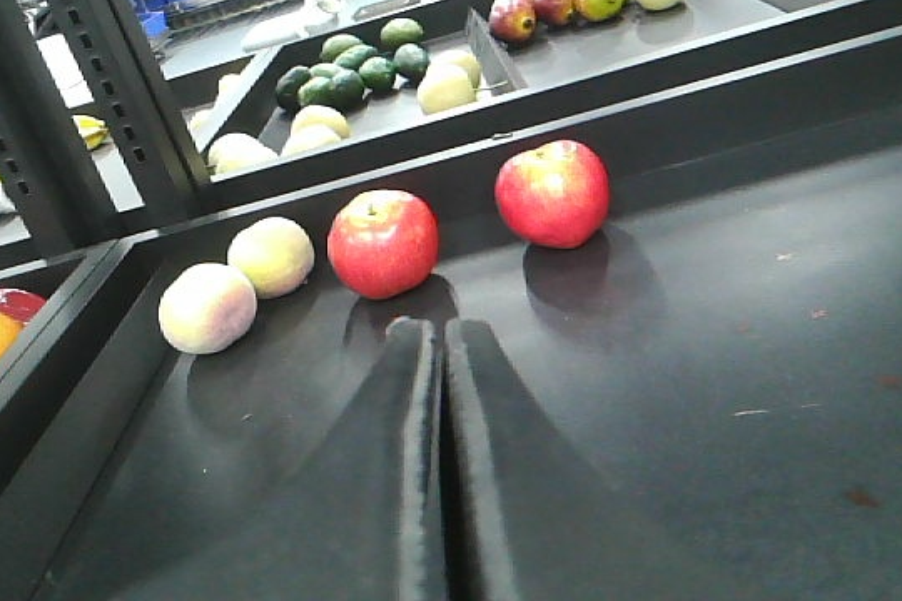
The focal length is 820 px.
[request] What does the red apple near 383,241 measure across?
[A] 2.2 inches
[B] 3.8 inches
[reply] B
